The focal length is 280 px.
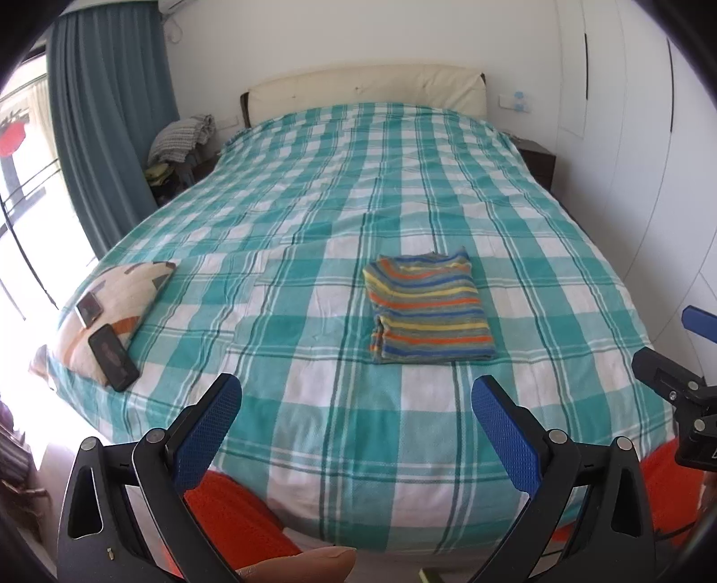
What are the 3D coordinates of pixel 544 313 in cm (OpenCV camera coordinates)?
(35.3, 3.0, 43.0)

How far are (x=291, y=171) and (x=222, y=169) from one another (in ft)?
2.303

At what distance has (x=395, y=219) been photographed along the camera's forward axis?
695 millimetres

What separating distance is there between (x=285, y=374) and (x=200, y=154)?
2573 millimetres

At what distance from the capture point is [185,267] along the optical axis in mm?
675

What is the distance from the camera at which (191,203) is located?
44.04 inches

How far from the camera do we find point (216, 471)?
30.5 centimetres

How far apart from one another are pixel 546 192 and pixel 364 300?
85.8 centimetres

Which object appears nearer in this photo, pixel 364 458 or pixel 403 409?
pixel 364 458

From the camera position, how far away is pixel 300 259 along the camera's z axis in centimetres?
62.8

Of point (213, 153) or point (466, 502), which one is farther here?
point (213, 153)

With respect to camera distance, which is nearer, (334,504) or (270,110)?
(334,504)

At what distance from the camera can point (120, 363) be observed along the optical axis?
1.402 feet

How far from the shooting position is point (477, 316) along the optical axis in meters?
0.434

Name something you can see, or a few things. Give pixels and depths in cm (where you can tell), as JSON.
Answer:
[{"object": "small striped garment", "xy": [428, 307], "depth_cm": 47.2}, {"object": "teal-and-white checked bedspread", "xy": [314, 215], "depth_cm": 77.6}, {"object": "patterned pillow", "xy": [108, 310]}, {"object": "cream headboard", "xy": [368, 88], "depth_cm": 141.0}]

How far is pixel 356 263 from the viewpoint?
60.1cm

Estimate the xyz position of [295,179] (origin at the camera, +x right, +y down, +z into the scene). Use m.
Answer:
(-0.252, -0.506, 1.095)

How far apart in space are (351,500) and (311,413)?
13.8cm
